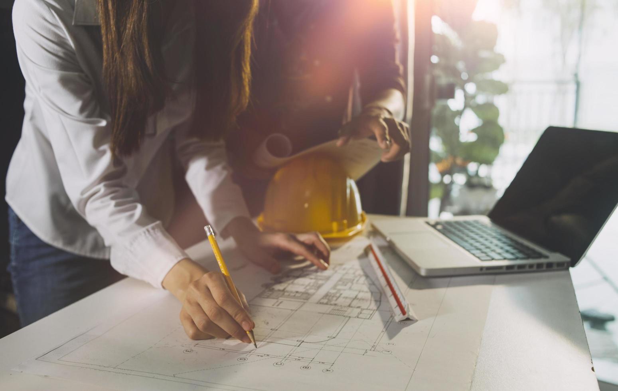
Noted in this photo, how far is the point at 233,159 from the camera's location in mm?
1031

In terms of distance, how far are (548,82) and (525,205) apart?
147 centimetres

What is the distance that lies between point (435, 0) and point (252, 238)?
135 centimetres

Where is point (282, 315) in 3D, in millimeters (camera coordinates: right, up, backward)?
(-36, -164, -582)

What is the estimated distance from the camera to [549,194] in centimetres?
82

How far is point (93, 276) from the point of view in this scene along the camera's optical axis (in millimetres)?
846

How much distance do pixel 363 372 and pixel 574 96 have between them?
206cm

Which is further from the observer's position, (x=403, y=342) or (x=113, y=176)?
(x=113, y=176)

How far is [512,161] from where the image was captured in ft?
7.54

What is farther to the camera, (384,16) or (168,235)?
(384,16)

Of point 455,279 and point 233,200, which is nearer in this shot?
point 455,279

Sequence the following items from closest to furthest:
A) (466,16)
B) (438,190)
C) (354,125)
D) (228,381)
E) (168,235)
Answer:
(228,381) < (168,235) < (354,125) < (466,16) < (438,190)

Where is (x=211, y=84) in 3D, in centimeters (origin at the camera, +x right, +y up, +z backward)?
(-18, 21, -80)

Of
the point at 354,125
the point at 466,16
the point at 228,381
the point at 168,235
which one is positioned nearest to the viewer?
the point at 228,381

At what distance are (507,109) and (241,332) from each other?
2090 mm

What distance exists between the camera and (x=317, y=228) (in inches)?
35.1

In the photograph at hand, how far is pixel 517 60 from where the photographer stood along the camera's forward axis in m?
2.01

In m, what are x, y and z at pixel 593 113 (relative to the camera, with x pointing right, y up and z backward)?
(1.28, 0.37, -1.92)

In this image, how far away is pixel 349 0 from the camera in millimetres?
1144

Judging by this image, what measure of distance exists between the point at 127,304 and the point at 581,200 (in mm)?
765

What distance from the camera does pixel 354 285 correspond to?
68cm

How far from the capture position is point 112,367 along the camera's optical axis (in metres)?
0.46

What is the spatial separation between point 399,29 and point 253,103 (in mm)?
842
